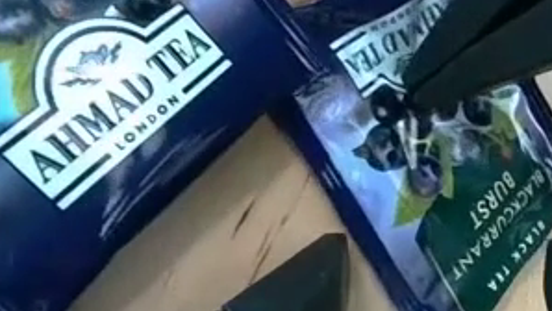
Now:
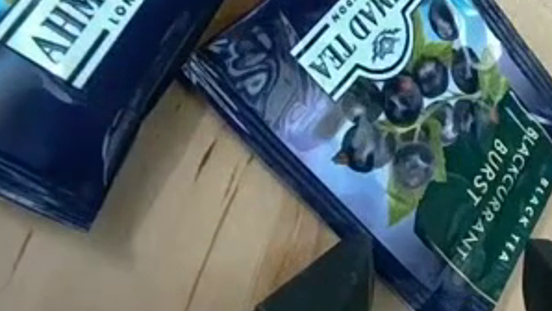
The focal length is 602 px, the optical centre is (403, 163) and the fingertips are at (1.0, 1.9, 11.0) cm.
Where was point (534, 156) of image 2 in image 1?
[536, 198]
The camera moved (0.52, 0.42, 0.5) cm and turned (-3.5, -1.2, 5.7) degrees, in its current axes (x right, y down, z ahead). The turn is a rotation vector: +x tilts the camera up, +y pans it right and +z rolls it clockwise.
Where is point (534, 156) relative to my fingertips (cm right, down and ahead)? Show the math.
In image 1: (536, 198)
Lens distortion: small
With the camera's turn undone = (536, 198) rotated by (3.5, 1.2, -5.7) degrees = (550, 147)
Disparity in x = 550 − 534 = 16 px
Pixels from centre = 550 − 403 = 147 px
Depth = (focal length × move right − pixels from centre × move ahead) ÷ disparity = (602 × 0.52 − 147 × 0.5) ÷ 16 = (313.04 − 73.5) ÷ 16 = 239.54 ÷ 16 = 15.0 cm
Right of the camera = (x − centre x) × depth ÷ focal length = (534 − 403) × 15.0 ÷ 602 = 3.3 cm
Down from the camera = (y − centre y) × depth ÷ focal length = (156 − 163) × 15.0 ÷ 602 = -0.2 cm
From the fingertips = (right, down, depth) − fingertips = (3.3, -0.2, 15.0) − (1.0, 1.9, 11.0) = (2.3, -2.1, 4.0) cm
Would the fingertips close on that exact spot? no
